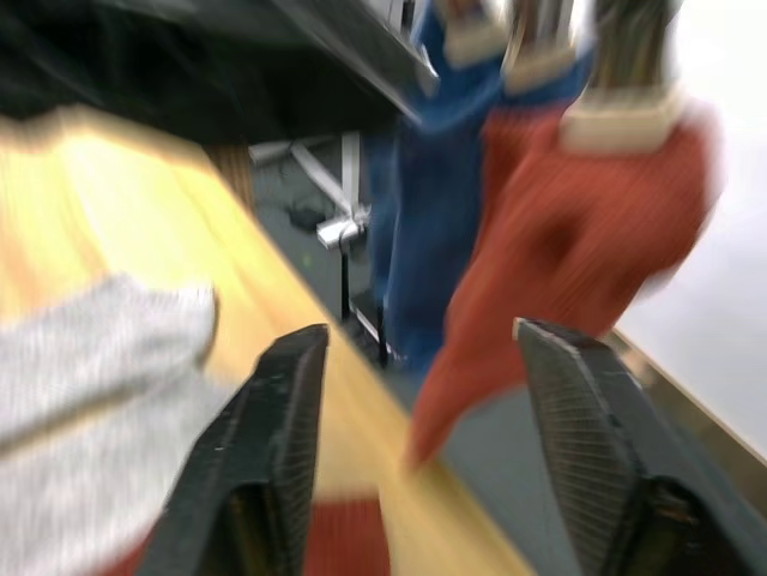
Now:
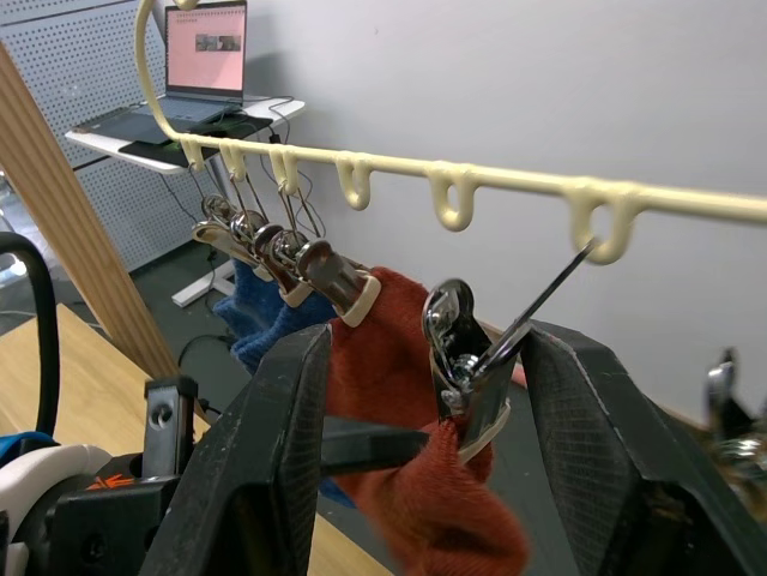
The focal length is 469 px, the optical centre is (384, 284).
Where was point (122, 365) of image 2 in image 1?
[203, 172]
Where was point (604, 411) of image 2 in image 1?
on the gripper
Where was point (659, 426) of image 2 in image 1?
on the gripper
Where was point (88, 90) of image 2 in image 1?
out of view
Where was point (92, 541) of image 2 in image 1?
moved
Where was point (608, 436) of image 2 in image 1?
on the gripper
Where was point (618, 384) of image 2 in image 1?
on the gripper
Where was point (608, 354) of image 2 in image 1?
on the gripper
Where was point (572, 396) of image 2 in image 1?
on the gripper
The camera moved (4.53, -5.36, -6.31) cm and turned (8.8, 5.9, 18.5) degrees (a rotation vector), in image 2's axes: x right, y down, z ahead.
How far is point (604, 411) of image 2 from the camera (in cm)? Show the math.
Match in image 1: it moves with the camera, so can't triangulate
Estimated depth ≈ 6.7 cm
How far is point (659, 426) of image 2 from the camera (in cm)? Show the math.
Match in image 1: it moves with the camera, so can't triangulate
Estimated depth ≈ 6.4 cm
